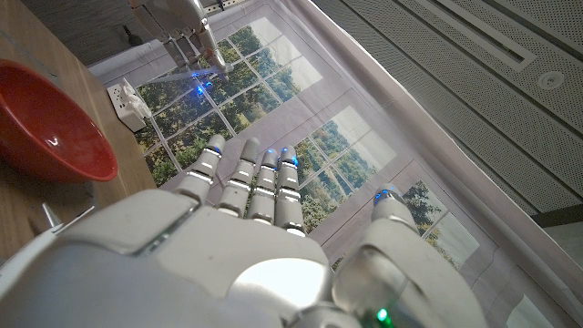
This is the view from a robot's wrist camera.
<question>Tell me the distance from the viewpoint to point (489,189). [cm] Answer in JSON.</question>
<answer>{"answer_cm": 64.7}</answer>
<question>Which one is closer up, point (333,215) or point (85,169)? Answer in JSON.</question>
<answer>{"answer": "point (85,169)"}</answer>
<question>Find the distance between point (429,97) and the camera. [cm] Answer in JSON.</question>
<answer>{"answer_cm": 132.9}</answer>
